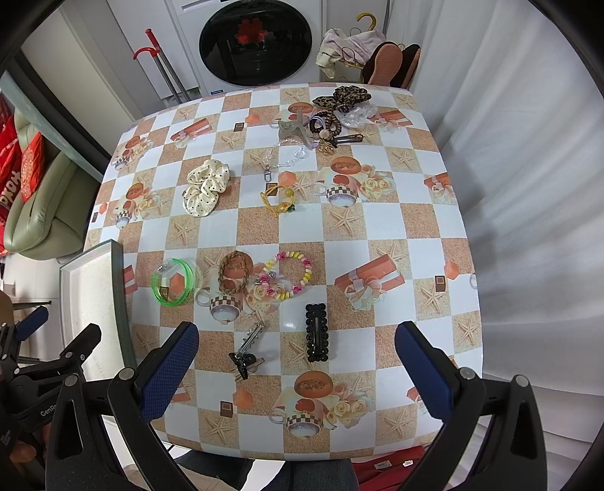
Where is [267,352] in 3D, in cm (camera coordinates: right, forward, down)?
(-4.0, 30.0, 12.9)

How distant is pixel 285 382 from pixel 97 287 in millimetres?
397

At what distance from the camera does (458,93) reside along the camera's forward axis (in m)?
0.386

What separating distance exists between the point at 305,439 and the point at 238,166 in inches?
17.82

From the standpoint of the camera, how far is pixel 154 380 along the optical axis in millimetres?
66

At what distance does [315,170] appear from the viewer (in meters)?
0.370

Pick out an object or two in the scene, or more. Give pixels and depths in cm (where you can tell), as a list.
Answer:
- brown braided band [233,273]
- yellow bracelet [278,198]
- leopard bow [342,99]: 38.2 cm
- white curtain [529,151]
- cream scrunchie [204,187]: 33.4 cm
- colourful bead bracelet [290,276]

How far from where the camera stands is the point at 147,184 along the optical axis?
1.280ft

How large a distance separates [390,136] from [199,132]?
39.5 centimetres

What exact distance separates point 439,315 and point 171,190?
0.504 meters

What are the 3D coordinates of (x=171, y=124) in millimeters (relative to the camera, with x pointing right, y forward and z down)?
(-295, 427, -318)

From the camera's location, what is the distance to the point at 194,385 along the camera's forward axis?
28.8 centimetres

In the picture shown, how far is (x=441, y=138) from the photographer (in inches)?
21.76

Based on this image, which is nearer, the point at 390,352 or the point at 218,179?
the point at 390,352

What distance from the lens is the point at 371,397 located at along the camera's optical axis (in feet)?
0.891

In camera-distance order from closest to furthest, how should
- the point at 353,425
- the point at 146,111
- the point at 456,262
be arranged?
the point at 353,425
the point at 456,262
the point at 146,111

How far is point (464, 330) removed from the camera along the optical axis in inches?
11.14

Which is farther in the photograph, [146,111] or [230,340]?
[146,111]
